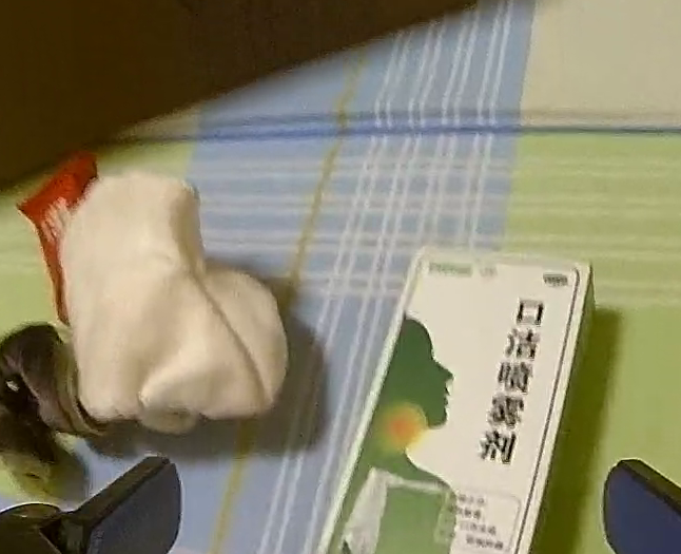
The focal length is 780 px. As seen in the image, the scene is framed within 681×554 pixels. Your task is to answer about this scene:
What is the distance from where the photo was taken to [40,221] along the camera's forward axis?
12.94 inches

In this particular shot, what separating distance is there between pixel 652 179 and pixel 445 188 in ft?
0.255

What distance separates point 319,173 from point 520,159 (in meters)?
0.081

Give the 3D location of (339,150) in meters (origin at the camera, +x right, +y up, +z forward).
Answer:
(0.000, 0.052, 0.322)

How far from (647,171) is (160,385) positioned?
0.186 metres

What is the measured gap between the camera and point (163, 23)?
0.319 meters

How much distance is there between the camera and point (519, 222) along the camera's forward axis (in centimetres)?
27.8

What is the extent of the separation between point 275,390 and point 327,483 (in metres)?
0.035

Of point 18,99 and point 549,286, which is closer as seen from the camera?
point 549,286

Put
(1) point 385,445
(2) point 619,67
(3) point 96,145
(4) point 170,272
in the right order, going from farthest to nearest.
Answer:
(3) point 96,145 → (2) point 619,67 → (4) point 170,272 → (1) point 385,445

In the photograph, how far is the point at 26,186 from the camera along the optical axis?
377 millimetres

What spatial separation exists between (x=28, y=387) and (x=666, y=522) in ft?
0.744

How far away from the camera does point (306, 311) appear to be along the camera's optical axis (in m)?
0.286

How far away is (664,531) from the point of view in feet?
0.331

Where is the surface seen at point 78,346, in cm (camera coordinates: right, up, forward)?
(-8.9, -2.3, 25.8)

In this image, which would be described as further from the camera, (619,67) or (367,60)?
(367,60)

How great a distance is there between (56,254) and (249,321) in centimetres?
11.9

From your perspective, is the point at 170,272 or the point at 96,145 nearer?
the point at 170,272

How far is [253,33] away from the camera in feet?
1.095

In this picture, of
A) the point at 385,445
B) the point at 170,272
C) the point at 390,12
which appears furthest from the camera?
the point at 390,12

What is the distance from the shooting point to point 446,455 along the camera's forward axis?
20.8 cm

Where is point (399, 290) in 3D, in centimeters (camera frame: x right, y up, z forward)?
(2.1, -0.5, 27.9)

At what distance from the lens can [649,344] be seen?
239 mm
